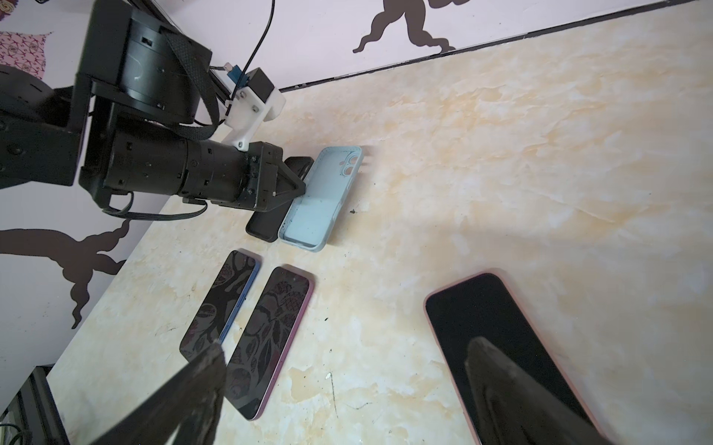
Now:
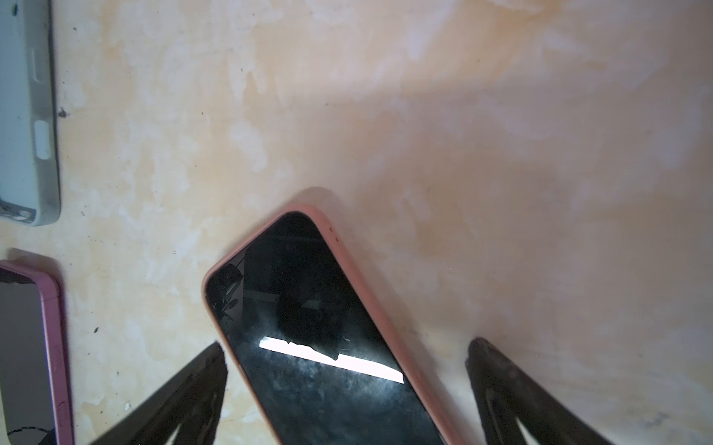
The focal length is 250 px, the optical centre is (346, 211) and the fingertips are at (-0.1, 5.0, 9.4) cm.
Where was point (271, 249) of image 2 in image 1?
[470, 289]
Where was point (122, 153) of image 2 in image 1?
[382, 233]
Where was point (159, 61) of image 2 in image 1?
[417, 203]
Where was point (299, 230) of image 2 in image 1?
[490, 283]
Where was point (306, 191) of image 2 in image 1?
[492, 269]
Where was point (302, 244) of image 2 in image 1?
[491, 290]
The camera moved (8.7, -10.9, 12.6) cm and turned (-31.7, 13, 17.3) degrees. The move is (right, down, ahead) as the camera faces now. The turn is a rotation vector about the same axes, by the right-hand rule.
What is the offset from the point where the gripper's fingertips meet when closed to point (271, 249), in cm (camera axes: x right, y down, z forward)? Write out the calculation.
Same point in image 1: (470, 289)
Lens distortion: small
Without the rotation = (470, 289) rotated by (31.7, -13, -17.3) degrees = (402, 118)
Shift in x = 402 - 271 = 131 px
Pixels from centre = 402 - 346 = 56 px
Depth = (focal length · move right - pixels from centre · move ahead) / shift = (250 · 8.7 - 56 · 12.6) / 131 = (2175 - 705.6) / 131 = 1469.4 / 131 = 11.2 cm
Right of the camera = (x - centre x) · depth / focal length = (271 - 346) · 11.2 / 250 = -3.4 cm
Down from the camera = (y - centre y) · depth / focal length = (249 - 211) · 11.2 / 250 = 1.7 cm
From the fingertips = (right, down, depth) - fingertips = (-3.4, 1.7, 11.2) - (-0.1, 5.0, 9.4) = (-3.3, -3.3, 1.8) cm
If I closed now, would that point be between the fingertips? no
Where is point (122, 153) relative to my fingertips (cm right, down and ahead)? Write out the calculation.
Same point in image 1: (382, 233)
Lens distortion: small
Without the rotation = (382, 233) rotated by (31.7, -13, -17.3) degrees = (308, 83)
Shift in x = 308 - 122 = 186 px
Pixels from centre = 308 - 346 = -38 px
Depth = (focal length · move right - pixels from centre · move ahead) / shift = (250 · 8.7 - (-38) · 12.6) / 186 = (2175 - (-478.8)) / 186 = 2653.8 / 186 = 14.3 cm
Right of the camera ≈ -12.8 cm
Down from the camera ≈ -3.1 cm
From the fingertips = (right, down, depth) - fingertips = (-12.8, -3.1, 14.3) - (-0.1, 5.0, 9.4) = (-12.7, -8.1, 4.9) cm
If I closed now, would that point be between the fingertips? no
